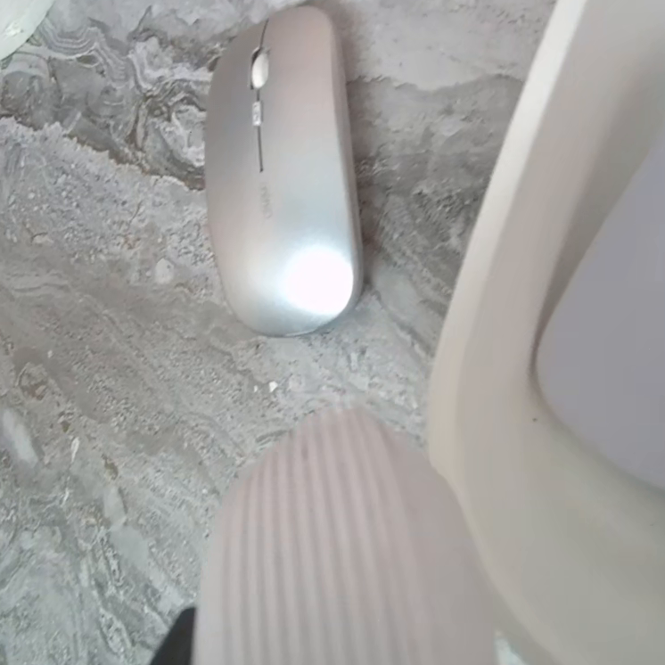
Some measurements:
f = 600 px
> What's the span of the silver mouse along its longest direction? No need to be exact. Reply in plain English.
It measures roughly 11 cm.
